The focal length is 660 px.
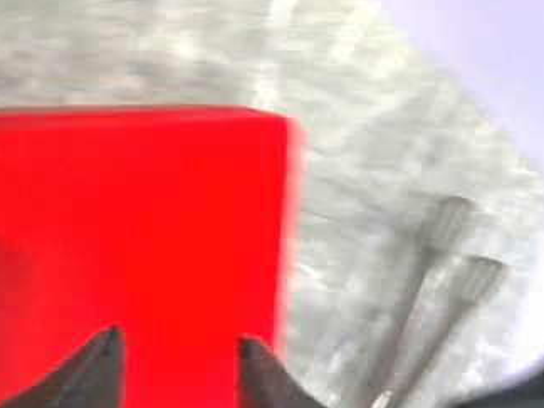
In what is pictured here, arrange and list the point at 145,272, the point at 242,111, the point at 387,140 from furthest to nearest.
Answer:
the point at 387,140 → the point at 242,111 → the point at 145,272

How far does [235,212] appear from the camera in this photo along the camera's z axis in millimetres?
336

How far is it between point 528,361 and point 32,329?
30.84 inches

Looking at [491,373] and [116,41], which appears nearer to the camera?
[116,41]

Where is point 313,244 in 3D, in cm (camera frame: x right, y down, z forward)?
(3.1, 3.2, 51.3)

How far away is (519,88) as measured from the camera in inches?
23.84

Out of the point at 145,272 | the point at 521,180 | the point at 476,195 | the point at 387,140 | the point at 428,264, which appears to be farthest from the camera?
the point at 521,180

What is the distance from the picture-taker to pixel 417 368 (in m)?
0.676

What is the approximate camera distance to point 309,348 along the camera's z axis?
53.4cm

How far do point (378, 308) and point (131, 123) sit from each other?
380mm

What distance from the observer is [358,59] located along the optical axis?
1.696 feet

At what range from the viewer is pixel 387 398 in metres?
0.640

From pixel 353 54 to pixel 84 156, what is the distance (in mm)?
296

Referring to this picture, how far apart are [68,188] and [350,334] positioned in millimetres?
366

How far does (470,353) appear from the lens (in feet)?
2.528

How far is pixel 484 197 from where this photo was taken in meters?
0.720

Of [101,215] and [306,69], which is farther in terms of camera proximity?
[306,69]

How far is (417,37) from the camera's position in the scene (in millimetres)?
559

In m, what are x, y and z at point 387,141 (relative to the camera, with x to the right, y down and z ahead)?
(0.094, -0.050, 0.564)

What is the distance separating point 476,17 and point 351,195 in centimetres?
15.6

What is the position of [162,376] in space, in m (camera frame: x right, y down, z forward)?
(-0.055, 0.086, 0.319)

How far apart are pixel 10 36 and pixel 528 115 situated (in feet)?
1.667

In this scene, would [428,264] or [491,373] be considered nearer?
[428,264]
